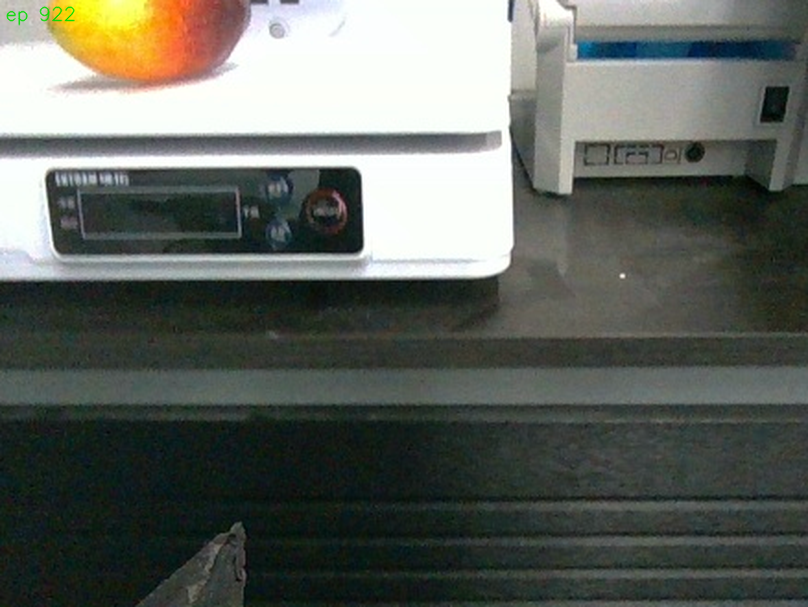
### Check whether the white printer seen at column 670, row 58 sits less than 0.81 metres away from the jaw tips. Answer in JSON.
{"answer": true}

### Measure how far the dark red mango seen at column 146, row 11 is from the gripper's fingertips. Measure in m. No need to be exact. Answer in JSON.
{"answer_m": 0.33}

